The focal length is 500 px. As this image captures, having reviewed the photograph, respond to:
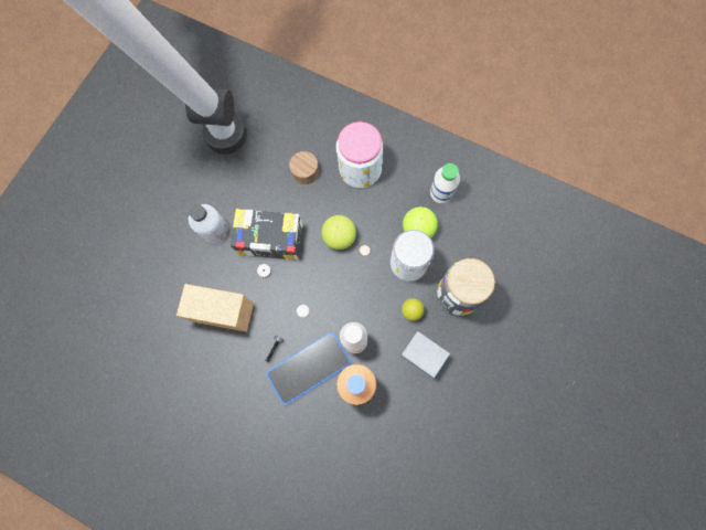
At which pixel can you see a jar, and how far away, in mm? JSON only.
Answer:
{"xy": [360, 155], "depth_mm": 926}

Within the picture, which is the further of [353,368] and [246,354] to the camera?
[246,354]

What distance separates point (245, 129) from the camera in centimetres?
106.2

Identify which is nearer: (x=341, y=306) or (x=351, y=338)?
(x=351, y=338)

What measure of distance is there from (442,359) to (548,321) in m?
0.228

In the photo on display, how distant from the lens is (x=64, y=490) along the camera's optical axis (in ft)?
3.001

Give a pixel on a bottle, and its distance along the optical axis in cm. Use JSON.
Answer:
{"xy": [353, 337], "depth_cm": 84.6}

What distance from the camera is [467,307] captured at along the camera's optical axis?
0.864 m

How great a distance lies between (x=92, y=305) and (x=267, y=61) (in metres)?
0.643

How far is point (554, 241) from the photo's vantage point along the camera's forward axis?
39.43 inches

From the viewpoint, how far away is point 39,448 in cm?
93.4

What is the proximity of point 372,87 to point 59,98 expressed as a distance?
122.5cm

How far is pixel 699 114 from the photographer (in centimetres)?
185.6

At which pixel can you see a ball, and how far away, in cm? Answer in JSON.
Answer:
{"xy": [413, 309], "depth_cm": 93.4}

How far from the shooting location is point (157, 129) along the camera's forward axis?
1.088 m

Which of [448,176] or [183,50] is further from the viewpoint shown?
[183,50]

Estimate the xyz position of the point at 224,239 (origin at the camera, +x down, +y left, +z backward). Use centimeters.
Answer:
(-5.3, 26.1, -101.2)

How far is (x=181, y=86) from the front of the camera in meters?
0.795

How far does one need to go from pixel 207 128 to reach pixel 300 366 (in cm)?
52.9

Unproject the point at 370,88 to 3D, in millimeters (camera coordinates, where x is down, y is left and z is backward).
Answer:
(-678, -66, -1922)
